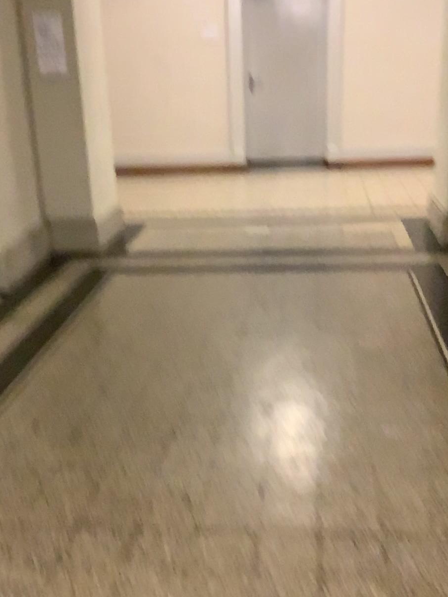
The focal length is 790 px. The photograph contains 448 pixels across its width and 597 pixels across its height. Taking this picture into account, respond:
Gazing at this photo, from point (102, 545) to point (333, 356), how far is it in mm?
1912

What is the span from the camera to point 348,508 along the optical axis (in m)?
2.76

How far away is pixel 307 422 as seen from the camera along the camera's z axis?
3.43 m

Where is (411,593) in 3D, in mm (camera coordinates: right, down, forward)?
(548, 865, 2308)

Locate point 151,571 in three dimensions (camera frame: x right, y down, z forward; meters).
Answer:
(-0.23, 0.85, 2.46)

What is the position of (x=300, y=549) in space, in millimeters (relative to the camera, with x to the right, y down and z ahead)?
(245, 810, 2546)

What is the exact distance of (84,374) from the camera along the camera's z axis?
4.08 metres

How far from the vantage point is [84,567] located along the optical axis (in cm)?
250

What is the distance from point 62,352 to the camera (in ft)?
14.4

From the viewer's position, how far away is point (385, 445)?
126 inches

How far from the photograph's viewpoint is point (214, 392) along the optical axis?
379cm

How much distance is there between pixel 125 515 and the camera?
278 centimetres

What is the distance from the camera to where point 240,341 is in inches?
176
